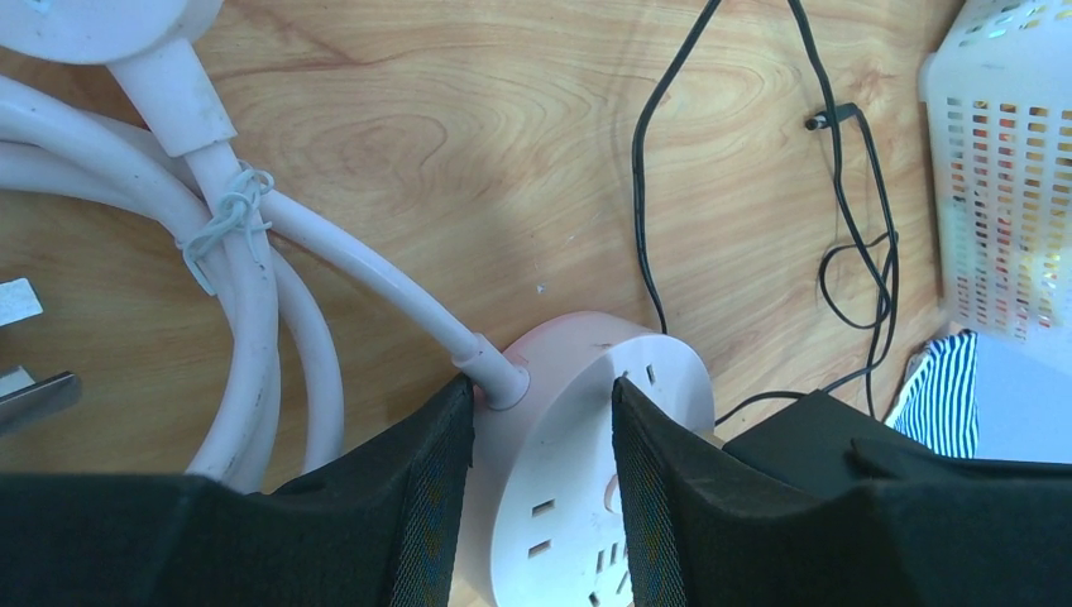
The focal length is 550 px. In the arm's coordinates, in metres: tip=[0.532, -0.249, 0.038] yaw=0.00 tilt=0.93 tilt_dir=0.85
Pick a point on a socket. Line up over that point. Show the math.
Socket: at (541, 543)
Spot straight below the gripper: (543, 376)
Offset right in the picture ≈ -0.010 m
Offset up in the picture ≈ -0.041 m
Picture right, in the arm's axes = (cos(yaw), sin(yaw)) = (cos(0.00), sin(0.00)) = (1.000, 0.000)
Picture up, in the arm's axes = (-sin(yaw), cos(yaw)) = (0.000, 1.000)
Move = offset right × picture right + offset up × picture up = -0.010 × (1.000, 0.000) + (-0.041) × (0.000, 1.000) = (-0.010, -0.041) m
Goal = tip + move = (0.532, -0.249) + (-0.010, -0.041) = (0.522, -0.290) m
Length of the move = √((-0.010)² + (-0.041)²) = 0.042 m
Already lined up (within 0.02 m)? 0.042 ≥ 0.02, so no
